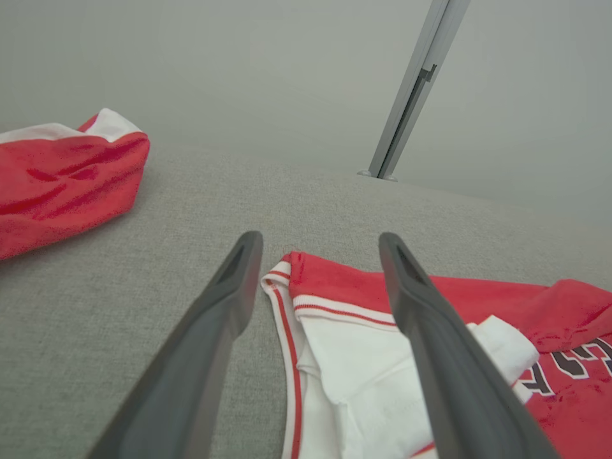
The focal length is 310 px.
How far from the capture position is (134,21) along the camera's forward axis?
1.851ft

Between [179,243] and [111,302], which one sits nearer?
[111,302]

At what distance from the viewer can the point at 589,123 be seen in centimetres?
68.2

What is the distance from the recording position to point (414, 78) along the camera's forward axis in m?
0.629

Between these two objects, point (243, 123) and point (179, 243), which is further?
point (243, 123)

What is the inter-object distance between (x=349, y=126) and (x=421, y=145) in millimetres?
183

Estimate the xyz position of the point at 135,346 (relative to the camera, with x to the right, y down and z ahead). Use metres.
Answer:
(-0.097, 0.067, 0.186)

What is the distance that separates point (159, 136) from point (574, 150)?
1006mm

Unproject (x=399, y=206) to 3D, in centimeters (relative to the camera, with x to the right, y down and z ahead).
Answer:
(11.5, -2.8, 37.6)

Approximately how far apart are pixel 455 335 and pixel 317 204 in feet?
0.918

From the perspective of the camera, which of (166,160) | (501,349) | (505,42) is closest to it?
(501,349)

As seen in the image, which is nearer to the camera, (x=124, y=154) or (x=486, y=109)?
(x=124, y=154)

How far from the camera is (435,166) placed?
2.481ft

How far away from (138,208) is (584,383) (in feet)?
1.240

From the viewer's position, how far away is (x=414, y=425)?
16.1 cm

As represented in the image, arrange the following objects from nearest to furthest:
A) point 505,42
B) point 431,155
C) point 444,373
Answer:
point 444,373
point 505,42
point 431,155

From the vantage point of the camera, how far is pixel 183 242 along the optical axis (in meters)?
0.253

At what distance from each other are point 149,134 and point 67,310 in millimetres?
596

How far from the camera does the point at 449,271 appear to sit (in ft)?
0.947

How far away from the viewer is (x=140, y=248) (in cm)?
24.0

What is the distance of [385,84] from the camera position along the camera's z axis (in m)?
0.636

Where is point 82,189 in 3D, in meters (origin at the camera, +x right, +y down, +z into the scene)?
(-0.163, -0.029, 0.237)

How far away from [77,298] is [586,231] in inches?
25.83
